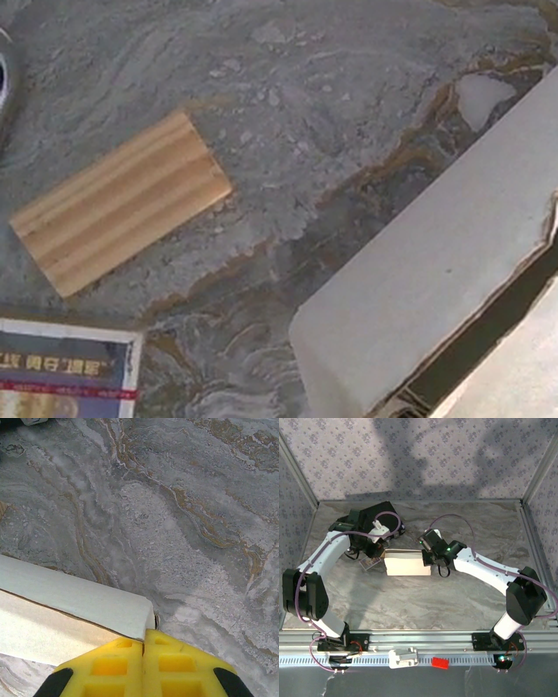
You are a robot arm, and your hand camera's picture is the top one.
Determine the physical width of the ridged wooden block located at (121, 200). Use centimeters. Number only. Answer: 2.9
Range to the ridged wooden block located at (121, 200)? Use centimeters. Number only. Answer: 20.3
